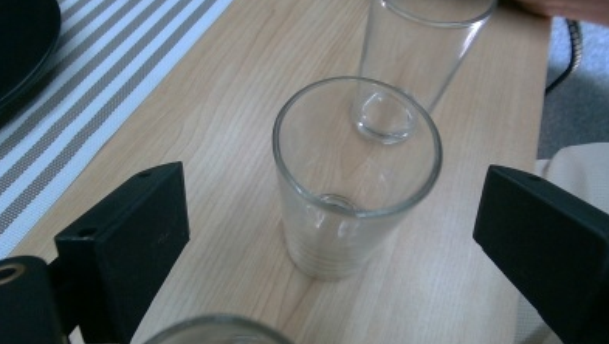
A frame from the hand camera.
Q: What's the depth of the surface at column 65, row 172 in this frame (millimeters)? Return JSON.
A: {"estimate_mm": 238}
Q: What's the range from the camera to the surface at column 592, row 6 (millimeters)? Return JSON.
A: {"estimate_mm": 297}
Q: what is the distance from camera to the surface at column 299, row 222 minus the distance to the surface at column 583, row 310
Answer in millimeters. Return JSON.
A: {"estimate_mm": 72}
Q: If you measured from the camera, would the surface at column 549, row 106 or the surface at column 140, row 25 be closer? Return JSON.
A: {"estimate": "surface at column 140, row 25"}
